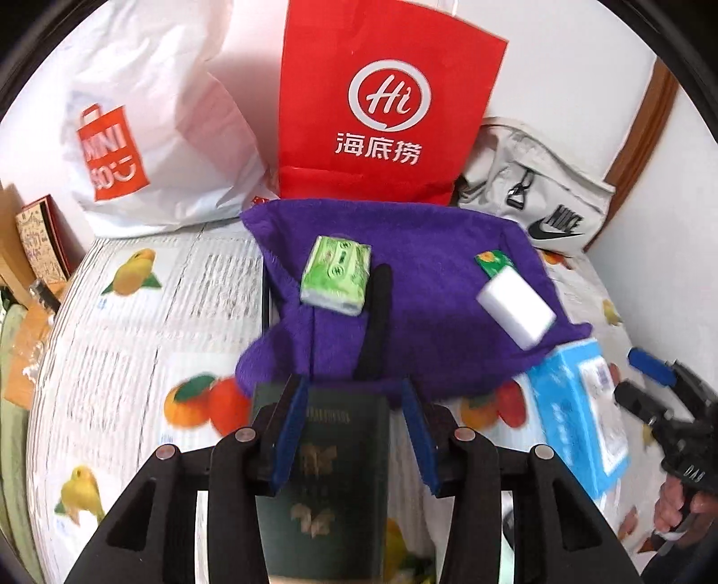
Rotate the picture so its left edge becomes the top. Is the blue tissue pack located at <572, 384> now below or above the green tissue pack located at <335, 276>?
below
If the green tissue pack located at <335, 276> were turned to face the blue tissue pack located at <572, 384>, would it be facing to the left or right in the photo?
right
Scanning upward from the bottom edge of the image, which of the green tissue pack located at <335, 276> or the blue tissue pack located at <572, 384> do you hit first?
the blue tissue pack
